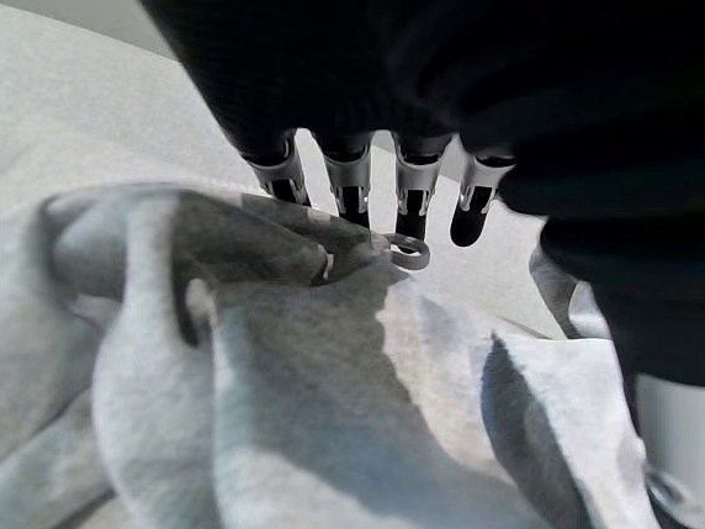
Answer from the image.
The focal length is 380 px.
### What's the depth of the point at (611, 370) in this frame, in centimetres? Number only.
11.5

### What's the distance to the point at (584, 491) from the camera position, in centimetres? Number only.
9.1

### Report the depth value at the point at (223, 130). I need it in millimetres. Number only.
97

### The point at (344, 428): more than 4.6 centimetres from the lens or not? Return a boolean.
true

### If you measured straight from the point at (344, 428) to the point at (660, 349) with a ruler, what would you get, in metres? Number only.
0.075

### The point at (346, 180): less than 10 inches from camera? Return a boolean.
true

